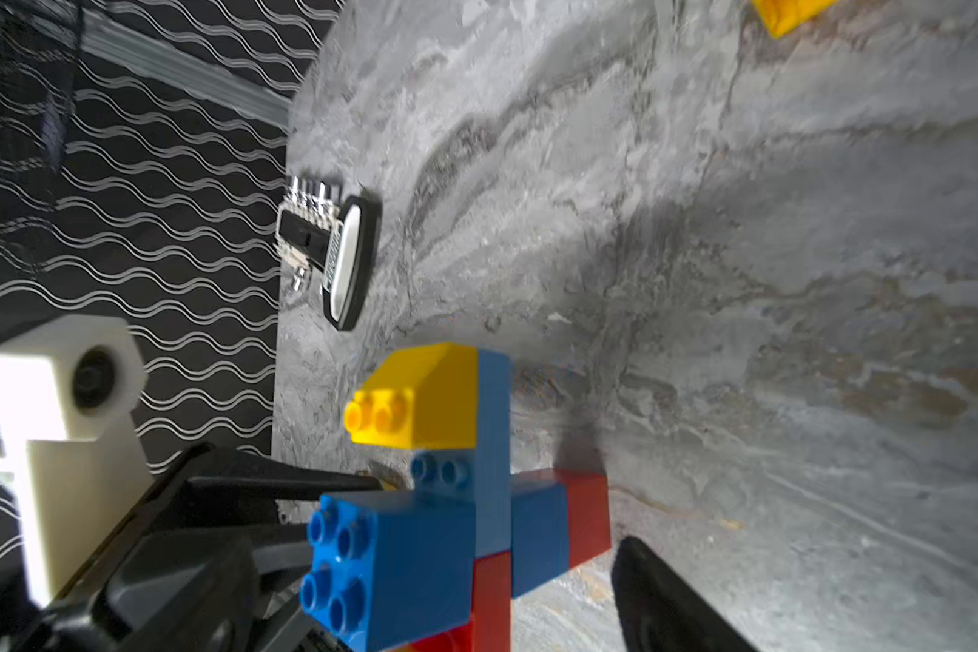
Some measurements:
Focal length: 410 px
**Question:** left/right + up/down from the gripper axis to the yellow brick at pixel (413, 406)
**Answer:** You'd move 0.7 centimetres left and 2.5 centimetres up.

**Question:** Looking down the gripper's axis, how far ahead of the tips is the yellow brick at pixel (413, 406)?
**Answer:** Approximately 2.4 centimetres.

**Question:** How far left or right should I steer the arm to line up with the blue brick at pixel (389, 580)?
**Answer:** From here, 1.3 centimetres left.

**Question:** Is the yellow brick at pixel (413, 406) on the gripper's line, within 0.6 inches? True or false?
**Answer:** False.

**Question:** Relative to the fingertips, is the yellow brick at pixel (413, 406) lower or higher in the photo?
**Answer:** The yellow brick at pixel (413, 406) is higher in the photo.

